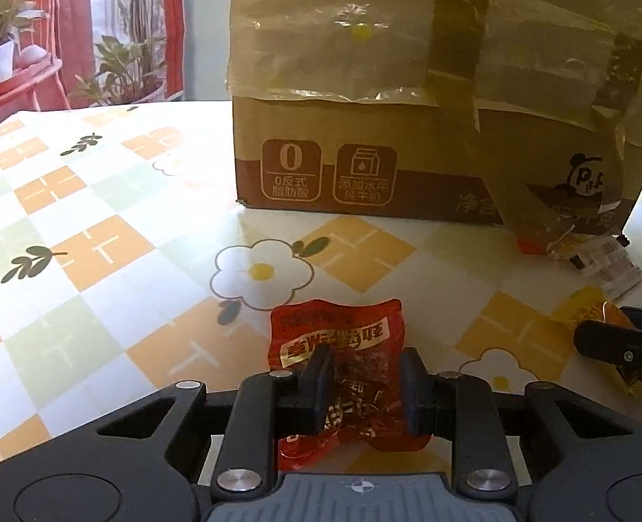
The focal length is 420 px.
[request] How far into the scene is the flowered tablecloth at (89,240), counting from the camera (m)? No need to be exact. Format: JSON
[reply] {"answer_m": 0.26}
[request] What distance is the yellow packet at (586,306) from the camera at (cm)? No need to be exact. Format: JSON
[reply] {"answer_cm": 21}
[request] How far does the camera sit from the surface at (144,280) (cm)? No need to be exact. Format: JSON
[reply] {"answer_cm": 24}
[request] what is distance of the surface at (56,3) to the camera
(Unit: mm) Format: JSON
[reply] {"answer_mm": 676}
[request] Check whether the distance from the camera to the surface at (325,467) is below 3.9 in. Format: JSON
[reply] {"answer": false}
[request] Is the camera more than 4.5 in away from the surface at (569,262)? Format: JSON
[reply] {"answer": true}
